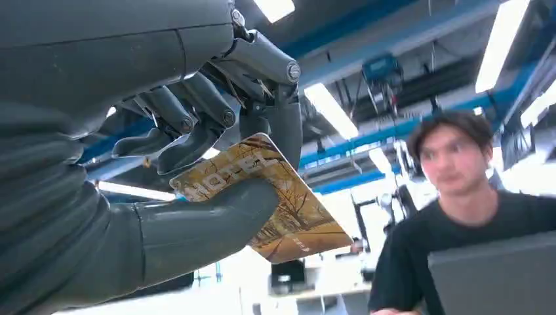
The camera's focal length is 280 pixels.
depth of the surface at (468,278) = 25.4 cm.
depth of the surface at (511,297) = 24.2 cm.
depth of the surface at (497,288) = 24.6 cm.
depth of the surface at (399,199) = 179.4 cm.
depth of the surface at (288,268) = 280.0 cm.
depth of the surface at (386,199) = 181.2 cm.
